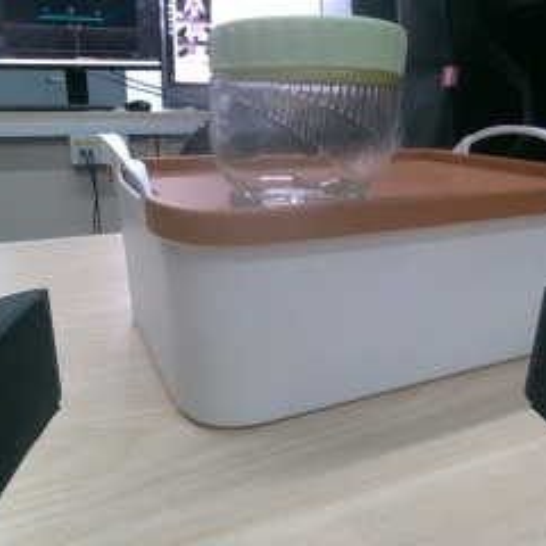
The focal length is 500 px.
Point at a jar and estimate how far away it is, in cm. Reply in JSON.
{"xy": [308, 71], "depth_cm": 16.9}
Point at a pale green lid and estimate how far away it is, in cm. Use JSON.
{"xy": [315, 39], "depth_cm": 16.5}
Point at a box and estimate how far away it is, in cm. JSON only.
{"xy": [312, 305], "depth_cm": 20.3}
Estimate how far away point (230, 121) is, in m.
0.188
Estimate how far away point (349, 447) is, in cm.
20.7
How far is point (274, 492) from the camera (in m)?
0.182
